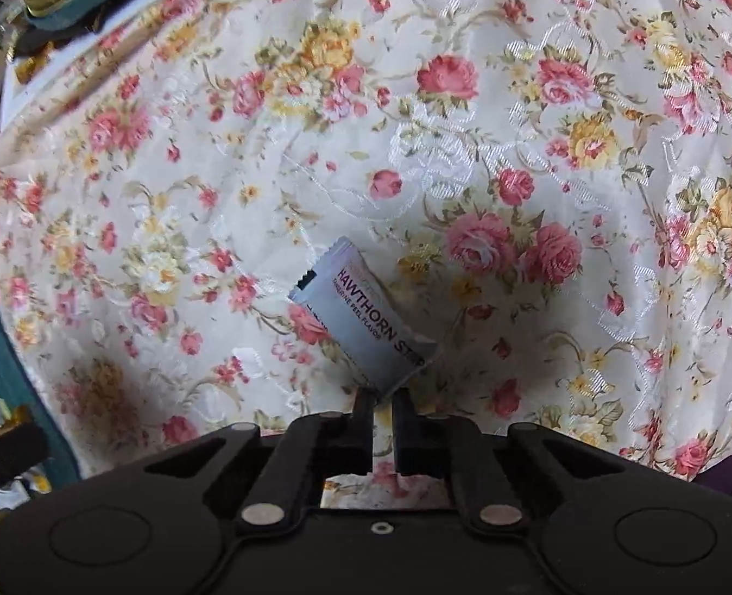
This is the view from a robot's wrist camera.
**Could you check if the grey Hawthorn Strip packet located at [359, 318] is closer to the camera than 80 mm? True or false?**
False.

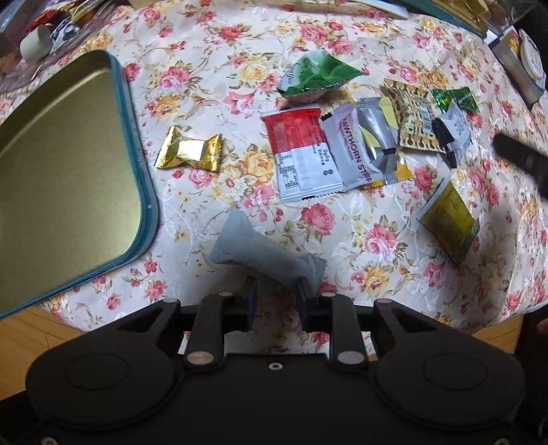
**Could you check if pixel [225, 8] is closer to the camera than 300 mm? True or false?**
True.

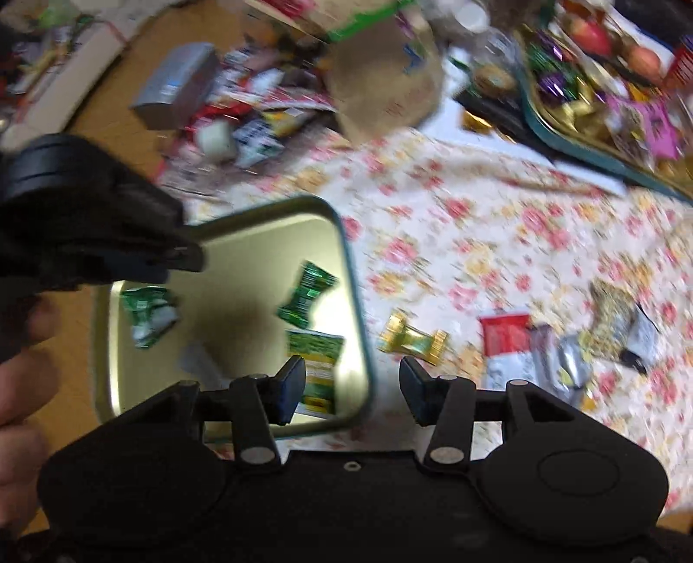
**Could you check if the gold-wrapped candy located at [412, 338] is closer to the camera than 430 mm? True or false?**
True.

